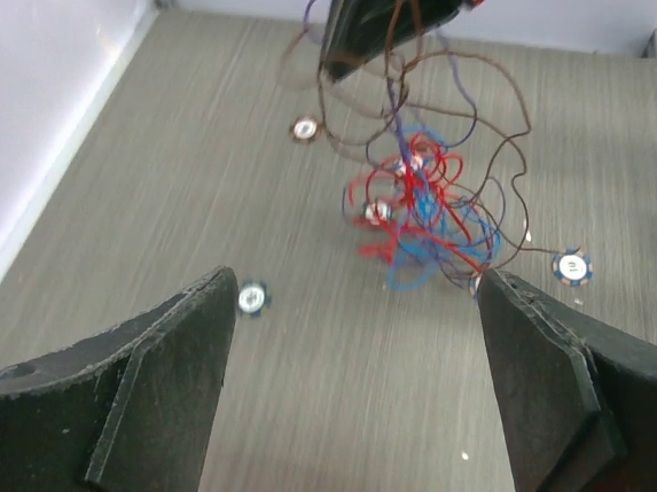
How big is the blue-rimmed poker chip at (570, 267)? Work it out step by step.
Actual span ≈ 4.0 cm
Edge pixels: (555, 273), (591, 261)
Span in the image = √((591 − 555)² + (273 − 261)²) = 38 px
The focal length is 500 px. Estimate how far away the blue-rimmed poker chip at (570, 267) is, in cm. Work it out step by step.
Distance = focal length × actual span / span in the image = 500 × 4.0 / 38 = 52.6 cm
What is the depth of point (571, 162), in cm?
57.4
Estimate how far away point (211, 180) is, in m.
0.587
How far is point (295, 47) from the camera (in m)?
0.688
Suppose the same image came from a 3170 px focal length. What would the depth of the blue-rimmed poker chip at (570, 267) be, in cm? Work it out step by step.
Distance = focal length × actual span / span in the image = 3170 × 4.0 / 38 = 333.7 cm
